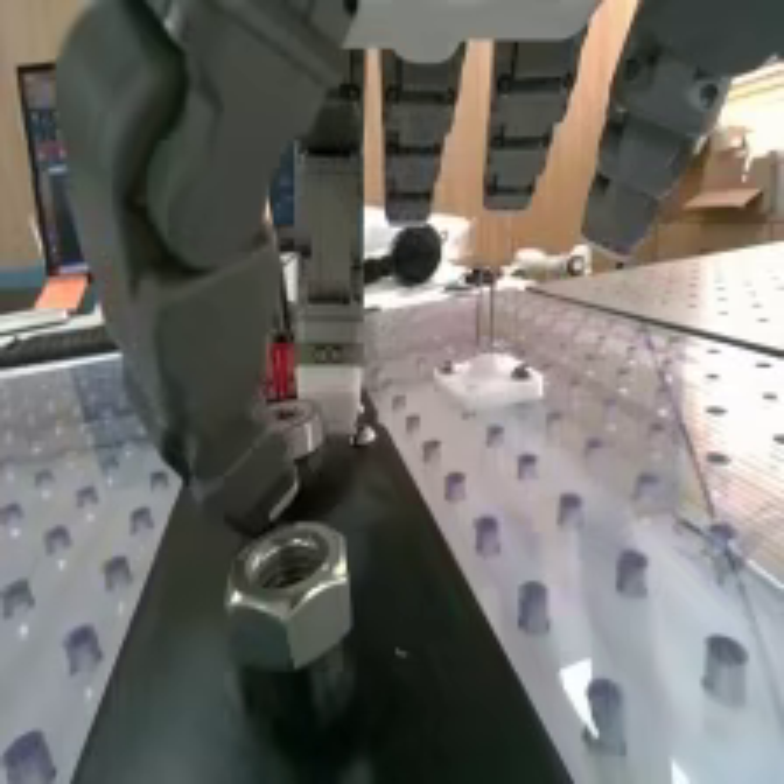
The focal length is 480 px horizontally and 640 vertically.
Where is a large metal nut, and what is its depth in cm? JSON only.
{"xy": [288, 593], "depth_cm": 7.0}
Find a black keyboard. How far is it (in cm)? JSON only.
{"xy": [71, 344], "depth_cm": 80.0}
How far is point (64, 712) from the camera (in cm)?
9.3
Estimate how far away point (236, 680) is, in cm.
8.0
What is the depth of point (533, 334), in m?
0.292
